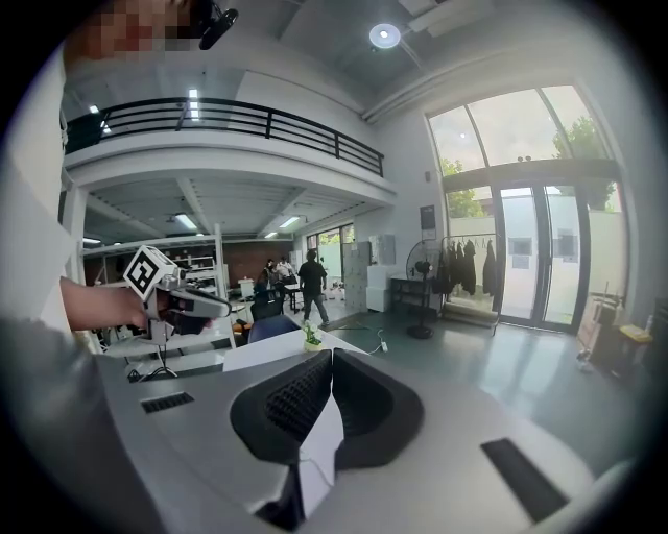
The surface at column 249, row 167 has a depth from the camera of 5 feet.
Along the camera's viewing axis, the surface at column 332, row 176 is 8 feet out.
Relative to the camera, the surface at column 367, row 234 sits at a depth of 14 feet.
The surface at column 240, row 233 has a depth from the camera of 17 feet.
